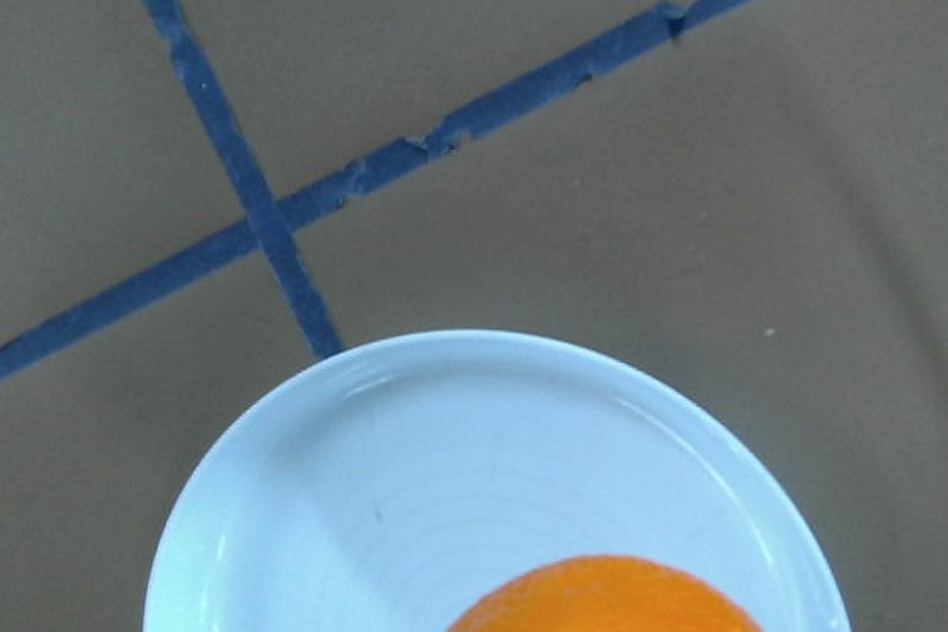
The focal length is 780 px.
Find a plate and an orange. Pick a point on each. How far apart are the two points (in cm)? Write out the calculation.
Plate: pixel (421, 468), depth ≈ 21.7 cm
Orange: pixel (580, 610), depth ≈ 13.5 cm
Offset across the image ≈ 4.0 cm
Depth offset = 21.7 - 13.5 = 8.2 cm
Straight-line distance = sqrt(offset across the image^2 + depth offset^2) = sqrt(4.0^2 + 8.2^2) = 9.1 cm
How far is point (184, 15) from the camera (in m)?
0.223
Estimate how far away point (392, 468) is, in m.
0.218
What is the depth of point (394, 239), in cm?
21.8
